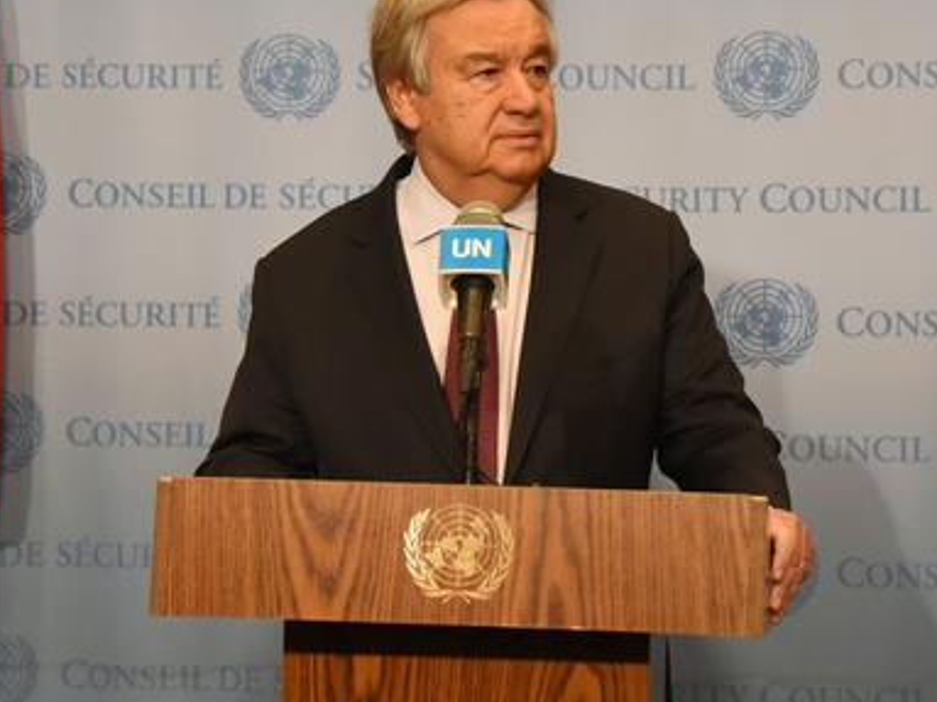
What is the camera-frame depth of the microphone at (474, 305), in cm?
189.0
